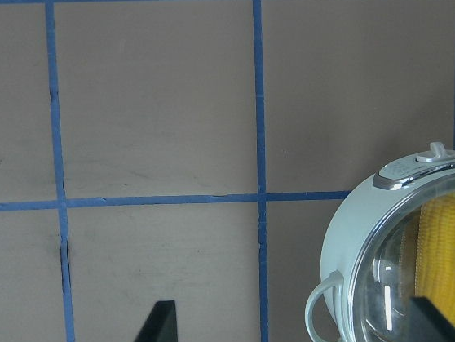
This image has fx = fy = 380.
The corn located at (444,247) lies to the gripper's right.
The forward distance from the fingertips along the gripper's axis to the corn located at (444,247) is 8.3 inches.
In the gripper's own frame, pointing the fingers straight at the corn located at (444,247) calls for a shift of 6.8 inches to the right and 1.6 inches down.
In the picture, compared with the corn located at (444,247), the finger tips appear lower.
